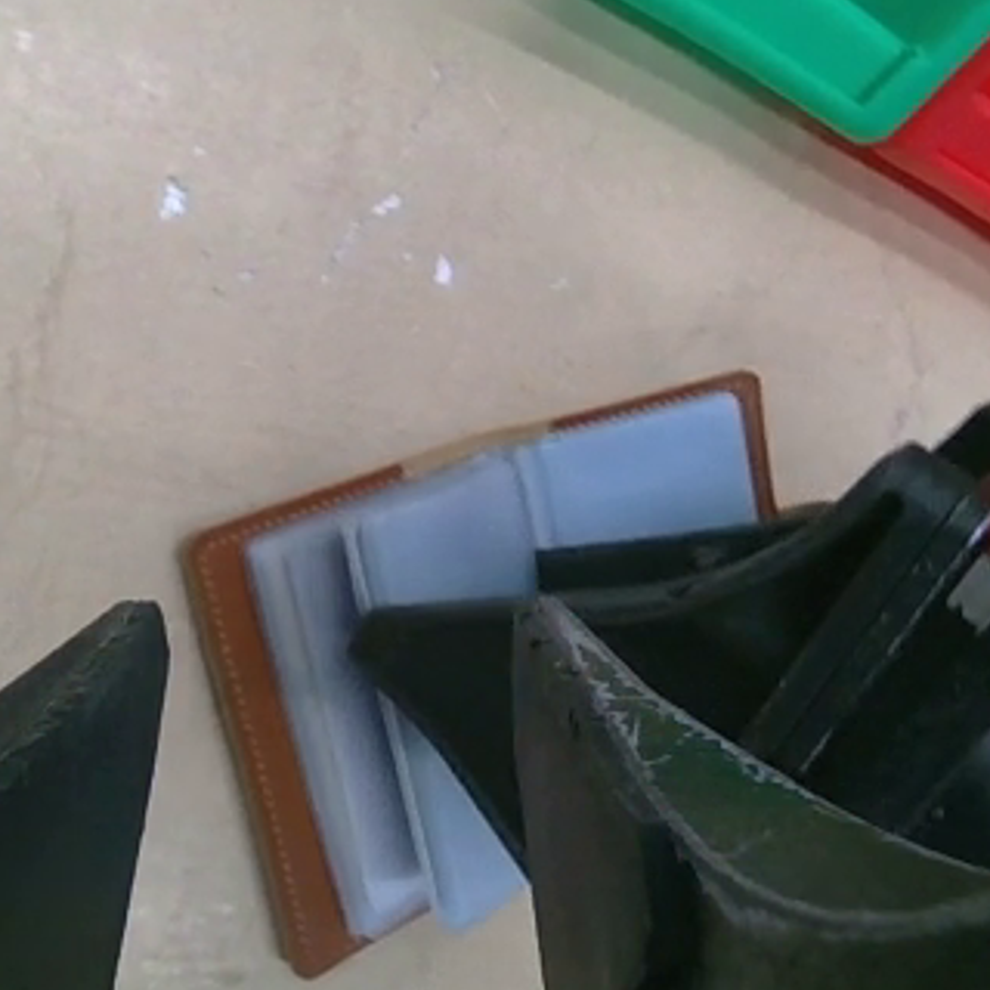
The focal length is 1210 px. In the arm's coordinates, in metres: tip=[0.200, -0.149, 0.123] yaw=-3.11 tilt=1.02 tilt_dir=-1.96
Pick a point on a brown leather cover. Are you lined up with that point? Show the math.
Brown leather cover: at (314, 938)
Going straight down, the gripper lands at: (49, 577)
Offset right in the picture ≈ 0.059 m
Offset up in the picture ≈ -0.082 m
Picture right, in the arm's axes = (cos(yaw), sin(yaw)) = (cos(-3.11), sin(-3.11)) = (-1.000, -0.032)
Picture up, in the arm's axes = (-sin(yaw), cos(yaw)) = (0.032, -1.000)
Move = offset right × picture right + offset up × picture up = 0.059 × (-1.000, -0.032) + (-0.082) × (0.032, -1.000) = (-0.062, 0.080) m
Goal = tip + move = (0.200, -0.149) + (-0.062, 0.080) = (0.138, -0.069) m
Distance to move = √((-0.062)² + 0.080²) = 0.101 m
Lined up (within 0.02 m)? 0.101 ≥ 0.02, so no
